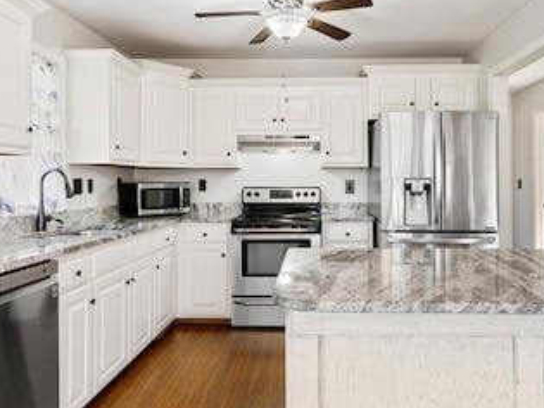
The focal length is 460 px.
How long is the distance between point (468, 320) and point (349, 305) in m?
0.42

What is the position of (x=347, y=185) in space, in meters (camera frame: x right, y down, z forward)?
(0.78, -0.19, 4.54)

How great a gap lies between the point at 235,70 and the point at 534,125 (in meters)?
3.97

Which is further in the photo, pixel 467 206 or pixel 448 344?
pixel 467 206

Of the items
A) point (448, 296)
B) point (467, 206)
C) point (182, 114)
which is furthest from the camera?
point (182, 114)

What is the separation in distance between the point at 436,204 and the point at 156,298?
7.52 ft

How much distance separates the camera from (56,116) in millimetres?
3412

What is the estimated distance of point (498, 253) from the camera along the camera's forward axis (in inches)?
80.4

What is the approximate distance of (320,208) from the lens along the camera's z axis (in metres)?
4.54

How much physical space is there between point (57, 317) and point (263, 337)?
1.87m

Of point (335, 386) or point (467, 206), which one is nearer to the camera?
point (335, 386)

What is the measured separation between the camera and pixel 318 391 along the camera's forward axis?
1481mm

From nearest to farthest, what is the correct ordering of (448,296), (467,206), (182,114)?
(448,296)
(467,206)
(182,114)

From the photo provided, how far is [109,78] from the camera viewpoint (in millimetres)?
3498

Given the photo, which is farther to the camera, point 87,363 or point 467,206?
point 467,206

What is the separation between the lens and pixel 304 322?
1.48 m

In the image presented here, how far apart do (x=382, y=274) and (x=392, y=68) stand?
2900 millimetres

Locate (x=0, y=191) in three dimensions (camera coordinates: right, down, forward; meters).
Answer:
(-1.56, -0.08, 2.80)

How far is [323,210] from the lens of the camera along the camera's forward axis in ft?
14.9

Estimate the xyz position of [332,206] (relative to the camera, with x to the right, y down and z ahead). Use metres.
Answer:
(0.63, 0.02, 4.56)

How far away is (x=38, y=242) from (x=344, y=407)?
1831mm

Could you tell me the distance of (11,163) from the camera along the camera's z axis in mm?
2909

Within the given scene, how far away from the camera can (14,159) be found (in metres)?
2.94
